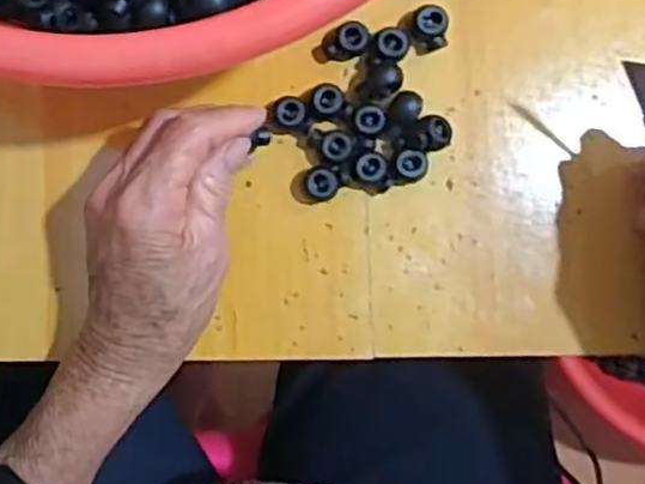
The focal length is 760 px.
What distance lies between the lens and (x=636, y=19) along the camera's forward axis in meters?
0.42

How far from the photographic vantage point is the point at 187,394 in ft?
2.62

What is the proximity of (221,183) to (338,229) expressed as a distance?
7.5 centimetres

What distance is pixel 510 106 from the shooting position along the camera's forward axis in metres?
0.41

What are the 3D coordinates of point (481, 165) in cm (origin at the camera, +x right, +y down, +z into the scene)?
(7.2, -3.8, 40.8)

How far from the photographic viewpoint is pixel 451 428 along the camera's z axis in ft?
1.60

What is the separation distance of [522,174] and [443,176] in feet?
0.12

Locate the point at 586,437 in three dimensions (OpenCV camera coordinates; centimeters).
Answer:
(23.6, 18.5, 83.4)

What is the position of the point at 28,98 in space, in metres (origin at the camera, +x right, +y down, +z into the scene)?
(-0.152, -0.074, 0.371)

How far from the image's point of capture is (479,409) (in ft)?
1.62

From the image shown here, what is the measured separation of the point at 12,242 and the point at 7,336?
49mm

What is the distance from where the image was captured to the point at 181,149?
0.32 meters

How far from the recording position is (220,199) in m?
0.35

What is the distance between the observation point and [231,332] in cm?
39.1

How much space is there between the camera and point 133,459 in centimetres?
53.8
